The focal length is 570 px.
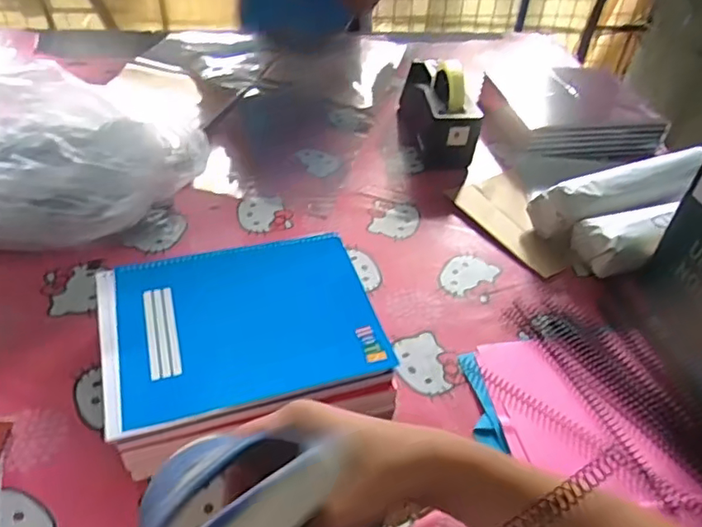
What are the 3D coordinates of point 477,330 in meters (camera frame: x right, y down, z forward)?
(0.148, 0.079, 0.664)

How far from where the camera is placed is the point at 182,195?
79.6 centimetres

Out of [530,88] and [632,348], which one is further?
[530,88]

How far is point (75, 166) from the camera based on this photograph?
655 millimetres

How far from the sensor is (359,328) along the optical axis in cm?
57.0

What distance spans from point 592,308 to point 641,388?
0.106 metres

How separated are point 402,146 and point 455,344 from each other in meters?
0.434

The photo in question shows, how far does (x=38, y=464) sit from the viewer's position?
0.505 metres

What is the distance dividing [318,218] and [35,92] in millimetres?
378

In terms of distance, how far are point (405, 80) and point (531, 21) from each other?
129.5cm

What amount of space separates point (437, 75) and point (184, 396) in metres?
0.639

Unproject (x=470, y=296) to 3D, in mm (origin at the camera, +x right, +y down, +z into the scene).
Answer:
(148, 40, 705)

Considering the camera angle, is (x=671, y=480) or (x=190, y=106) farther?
(x=190, y=106)

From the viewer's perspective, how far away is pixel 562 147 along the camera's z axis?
3.349 ft

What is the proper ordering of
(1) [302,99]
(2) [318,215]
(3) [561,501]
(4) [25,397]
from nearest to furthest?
(3) [561,501], (4) [25,397], (2) [318,215], (1) [302,99]

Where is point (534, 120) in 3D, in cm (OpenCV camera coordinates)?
(48.2, -37.6, 148.9)

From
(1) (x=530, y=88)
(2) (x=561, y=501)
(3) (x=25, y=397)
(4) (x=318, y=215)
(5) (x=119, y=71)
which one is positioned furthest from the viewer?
(1) (x=530, y=88)

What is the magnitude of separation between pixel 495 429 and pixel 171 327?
0.335 m

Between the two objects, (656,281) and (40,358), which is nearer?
(40,358)

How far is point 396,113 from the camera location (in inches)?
40.02

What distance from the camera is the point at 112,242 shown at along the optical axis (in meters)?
0.717

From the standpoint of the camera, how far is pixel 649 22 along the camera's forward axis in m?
2.035

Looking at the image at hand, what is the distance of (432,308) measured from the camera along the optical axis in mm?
683
